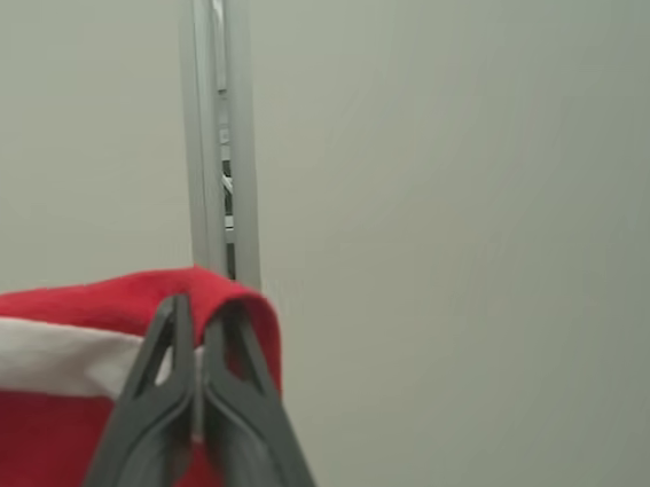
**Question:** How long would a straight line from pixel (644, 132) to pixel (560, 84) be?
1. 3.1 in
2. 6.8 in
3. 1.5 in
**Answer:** 1. 3.1 in

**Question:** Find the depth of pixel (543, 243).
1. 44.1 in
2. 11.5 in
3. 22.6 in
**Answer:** 3. 22.6 in

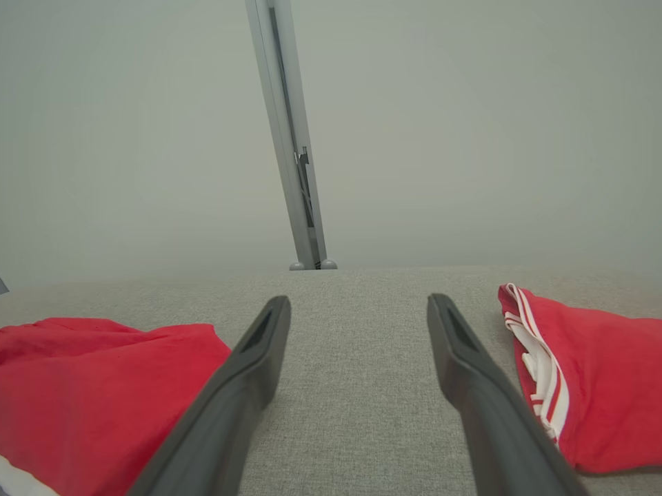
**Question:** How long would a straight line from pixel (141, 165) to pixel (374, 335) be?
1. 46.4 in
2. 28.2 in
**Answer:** 2. 28.2 in

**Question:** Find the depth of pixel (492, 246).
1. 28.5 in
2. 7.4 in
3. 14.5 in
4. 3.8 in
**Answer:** 1. 28.5 in

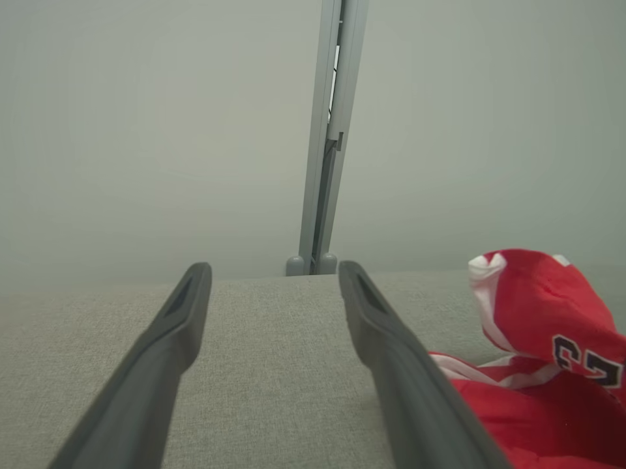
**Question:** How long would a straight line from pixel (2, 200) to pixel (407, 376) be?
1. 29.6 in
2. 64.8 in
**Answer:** 1. 29.6 in

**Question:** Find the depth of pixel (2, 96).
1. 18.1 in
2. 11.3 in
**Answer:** 1. 18.1 in

